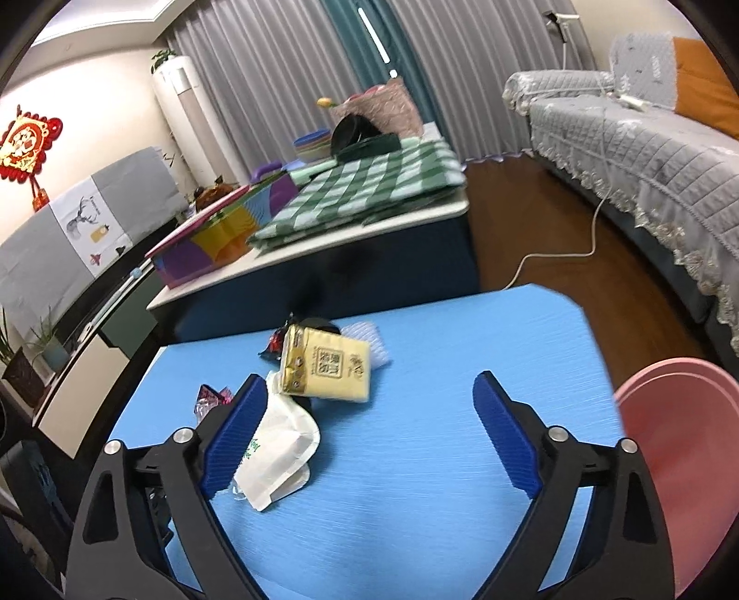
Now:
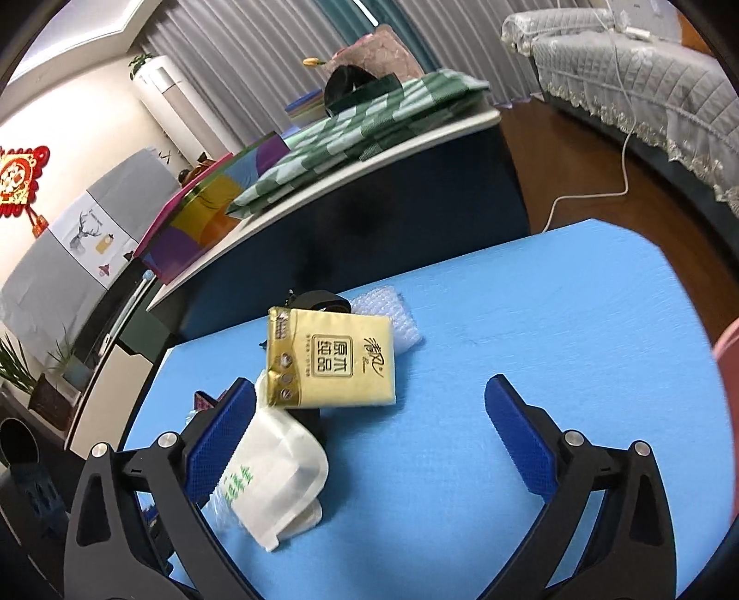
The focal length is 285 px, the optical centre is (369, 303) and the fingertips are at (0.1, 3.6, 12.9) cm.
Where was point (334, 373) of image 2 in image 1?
[330, 375]
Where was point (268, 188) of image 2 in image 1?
[285, 231]
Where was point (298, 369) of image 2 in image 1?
[306, 369]
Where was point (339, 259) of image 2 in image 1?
[330, 293]
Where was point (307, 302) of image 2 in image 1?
[312, 324]
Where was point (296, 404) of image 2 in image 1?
[302, 393]
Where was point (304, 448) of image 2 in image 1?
[305, 423]
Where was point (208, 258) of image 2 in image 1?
[221, 276]
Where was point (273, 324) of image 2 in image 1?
[292, 336]
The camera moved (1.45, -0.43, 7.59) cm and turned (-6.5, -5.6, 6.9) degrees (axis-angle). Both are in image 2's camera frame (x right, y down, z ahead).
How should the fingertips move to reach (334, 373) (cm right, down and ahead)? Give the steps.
In image 1: (330, 375)
Lens distortion: small
Corrected for the turn = (330, 375) rotated by (6.5, 5.6, -6.9) degrees = (365, 343)
Shift in x = 365 - 334 = 31 px
Pixels from centre = 365 - 369 = -4 px
Depth = (focal length · move right - pixels from centre · move ahead) / shift = (285 · 1.45 - (-4) · 7.59) / 31 = (413.25 - (-30.36)) / 31 = 443.61 / 31 = 14.3 cm
Right of the camera = (x - centre x) · depth / focal length = (334 - 369) · 14.3 / 285 = -1.8 cm
Down from the camera = (y - centre y) · depth / focal length = (373 - 303) · 14.3 / 285 = 3.5 cm
From the fingertips = (right, down, depth) - fingertips = (-1.8, 3.5, 14.3) - (0.1, 3.6, 12.9) = (-1.9, -0.1, 1.4) cm
Between the fingers? maybe
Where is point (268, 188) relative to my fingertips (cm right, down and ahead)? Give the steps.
In image 1: (285, 231)
Lens distortion: too large to triangulate
Depth by eye ≈ 22.9 cm
Right of the camera ≈ -9.1 cm
Down from the camera ≈ -10.3 cm
From the fingertips = (right, down, depth) - fingertips = (-9.1, -10.3, 22.9) - (0.1, 3.6, 12.9) = (-9.2, -13.9, 10.0) cm
Between the fingers? no
